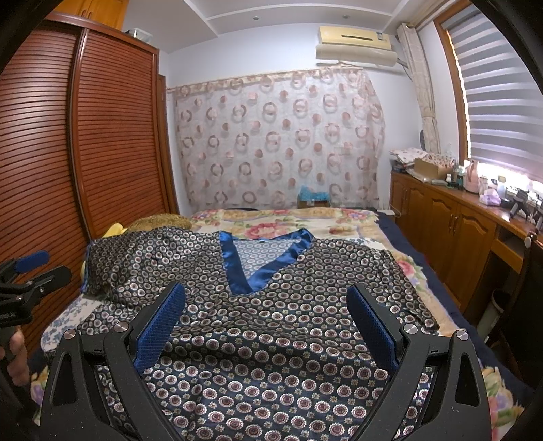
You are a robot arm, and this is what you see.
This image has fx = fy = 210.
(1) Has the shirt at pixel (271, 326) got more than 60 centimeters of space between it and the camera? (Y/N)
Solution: N
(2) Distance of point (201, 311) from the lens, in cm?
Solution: 29.7 centimeters
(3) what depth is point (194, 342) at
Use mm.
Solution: 212 millimeters
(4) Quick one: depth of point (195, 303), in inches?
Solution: 12.2 inches
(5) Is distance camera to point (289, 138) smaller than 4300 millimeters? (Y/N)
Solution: Y
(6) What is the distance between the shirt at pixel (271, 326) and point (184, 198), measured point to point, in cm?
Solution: 239.5 centimeters
